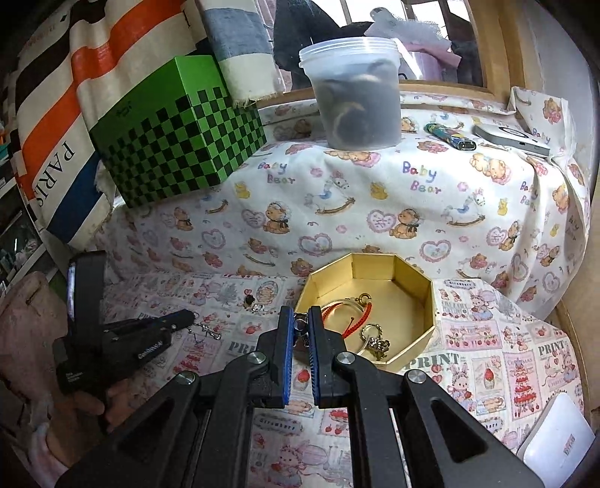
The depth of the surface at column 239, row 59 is 15.8 cm.
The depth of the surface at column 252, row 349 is 21.6 cm.
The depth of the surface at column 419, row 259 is 22.9 cm.
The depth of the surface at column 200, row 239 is 28.7 cm.
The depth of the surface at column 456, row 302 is 20.2 cm.
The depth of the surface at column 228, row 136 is 20.4 cm.
